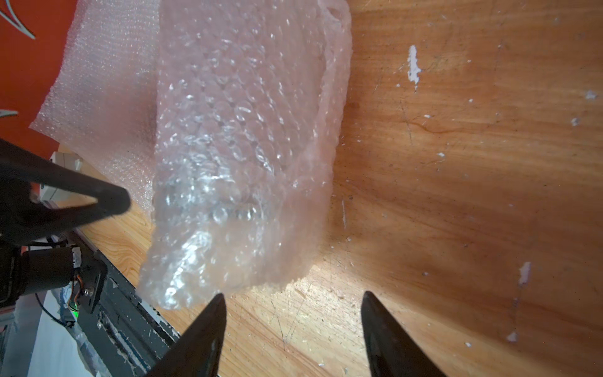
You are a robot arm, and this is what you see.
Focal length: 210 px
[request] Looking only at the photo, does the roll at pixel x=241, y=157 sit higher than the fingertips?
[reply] yes
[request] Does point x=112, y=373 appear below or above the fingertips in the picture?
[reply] below
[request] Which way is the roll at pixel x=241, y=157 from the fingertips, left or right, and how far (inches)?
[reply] left by 1.0 inches
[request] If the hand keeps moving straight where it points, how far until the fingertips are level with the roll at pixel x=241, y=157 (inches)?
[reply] 1.1 inches
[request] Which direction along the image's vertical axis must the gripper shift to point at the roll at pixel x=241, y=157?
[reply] up
